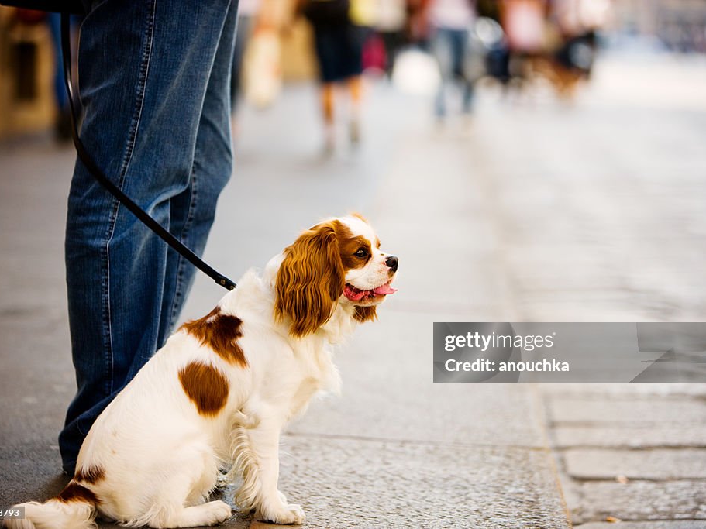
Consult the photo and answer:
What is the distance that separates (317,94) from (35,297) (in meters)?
13.2

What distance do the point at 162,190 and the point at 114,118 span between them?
0.83ft

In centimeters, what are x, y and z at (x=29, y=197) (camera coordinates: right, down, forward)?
(-241, -50, 719)

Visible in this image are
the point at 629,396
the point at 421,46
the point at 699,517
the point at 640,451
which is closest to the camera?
the point at 699,517

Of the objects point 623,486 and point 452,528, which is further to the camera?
point 623,486

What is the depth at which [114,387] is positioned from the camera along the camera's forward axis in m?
2.82

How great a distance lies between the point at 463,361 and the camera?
4108 millimetres

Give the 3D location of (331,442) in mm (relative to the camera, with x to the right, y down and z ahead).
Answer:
(-75, 613, 3307)

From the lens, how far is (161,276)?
2.87 m

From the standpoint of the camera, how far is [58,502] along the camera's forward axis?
7.79 feet

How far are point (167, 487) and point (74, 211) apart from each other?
0.84 metres

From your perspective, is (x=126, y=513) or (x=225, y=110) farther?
(x=225, y=110)

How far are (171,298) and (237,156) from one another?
22.5 ft

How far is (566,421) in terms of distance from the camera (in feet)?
12.3

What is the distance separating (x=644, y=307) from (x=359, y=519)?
311cm

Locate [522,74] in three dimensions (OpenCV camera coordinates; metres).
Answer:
(3.58, -4.01, 20.30)

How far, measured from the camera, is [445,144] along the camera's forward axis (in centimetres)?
1204

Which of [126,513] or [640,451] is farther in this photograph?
[640,451]

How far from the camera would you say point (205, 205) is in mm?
3046

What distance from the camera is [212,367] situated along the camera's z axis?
247 cm

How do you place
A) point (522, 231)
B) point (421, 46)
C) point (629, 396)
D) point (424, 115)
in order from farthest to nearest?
point (421, 46) → point (424, 115) → point (522, 231) → point (629, 396)

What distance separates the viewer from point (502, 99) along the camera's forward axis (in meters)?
19.4

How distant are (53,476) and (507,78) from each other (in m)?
17.9
